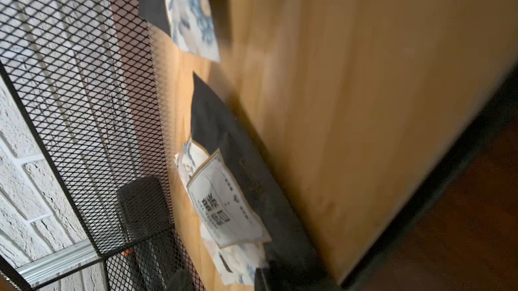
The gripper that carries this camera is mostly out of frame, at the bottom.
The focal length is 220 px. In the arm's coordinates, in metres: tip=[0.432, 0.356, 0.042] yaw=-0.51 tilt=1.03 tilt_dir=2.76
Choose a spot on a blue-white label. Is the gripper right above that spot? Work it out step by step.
Blue-white label: at (192, 8)
Spot straight below the gripper: (250, 269)
Gap right in the picture ≈ -0.025 m
Gap up in the picture ≈ 0.094 m
Picture right, in the arm's axes = (cos(yaw), sin(yaw)) = (cos(-0.51), sin(-0.51)) = (0.873, -0.488)
Picture up, in the arm's axes = (-sin(yaw), cos(yaw)) = (0.488, 0.873)
Move = gap right × picture right + gap up × picture up = -0.025 × (0.873, -0.488) + 0.094 × (0.488, 0.873) = (0.024, 0.094) m
Target = tip + move = (0.432, 0.356) + (0.024, 0.094) = (0.456, 0.450) m
Length of the move = √(0.024² + 0.094²) = 0.097 m
Lined up (within 0.02 m)? 0.097 ≥ 0.02, so no
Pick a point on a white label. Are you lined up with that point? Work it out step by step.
White label: at (227, 202)
Spot straight below the gripper: (250, 269)
Gap right in the picture ≈ -0.013 m
Gap up in the picture ≈ 0.029 m
Picture right, in the arm's axes = (cos(yaw), sin(yaw)) = (cos(-0.51), sin(-0.51)) = (0.873, -0.488)
Picture up, in the arm's axes = (-sin(yaw), cos(yaw)) = (0.488, 0.873)
Move = gap right × picture right + gap up × picture up = -0.013 × (0.873, -0.488) + 0.029 × (0.488, 0.873) = (0.003, 0.032) m
Target = tip + move = (0.432, 0.356) + (0.003, 0.032) = (0.435, 0.388) m
Length of the move = √(0.003² + 0.032²) = 0.032 m
Lined up (within 0.02 m)? 0.032 ≥ 0.02, so no
